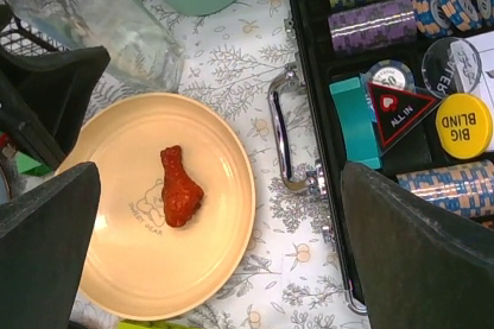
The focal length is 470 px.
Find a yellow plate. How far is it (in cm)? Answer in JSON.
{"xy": [150, 270], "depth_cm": 41.9}
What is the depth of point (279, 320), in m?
0.38
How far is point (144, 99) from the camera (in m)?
0.44
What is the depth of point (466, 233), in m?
0.09
